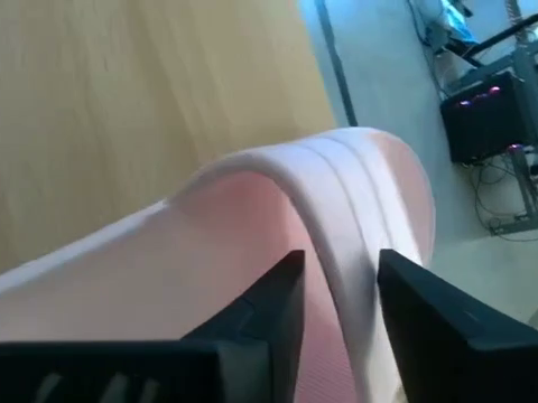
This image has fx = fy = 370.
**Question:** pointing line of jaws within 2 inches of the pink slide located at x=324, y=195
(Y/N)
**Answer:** Y

